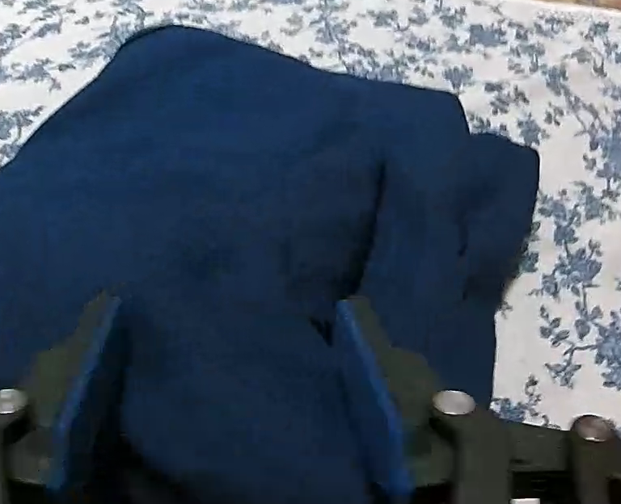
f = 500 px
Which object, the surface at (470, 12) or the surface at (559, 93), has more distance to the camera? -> The farther one is the surface at (470, 12).
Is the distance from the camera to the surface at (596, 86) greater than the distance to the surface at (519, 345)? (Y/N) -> Y
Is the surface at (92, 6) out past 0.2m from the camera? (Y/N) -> Y
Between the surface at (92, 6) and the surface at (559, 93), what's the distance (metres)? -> 0.503m or so.
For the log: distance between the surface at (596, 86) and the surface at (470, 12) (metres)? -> Looks like 0.177m.
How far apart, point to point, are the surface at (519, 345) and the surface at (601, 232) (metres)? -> They're about 0.130m apart.
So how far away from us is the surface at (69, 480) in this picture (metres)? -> 0.063m or so.
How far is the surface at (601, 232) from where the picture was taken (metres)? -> 0.308m from the camera.
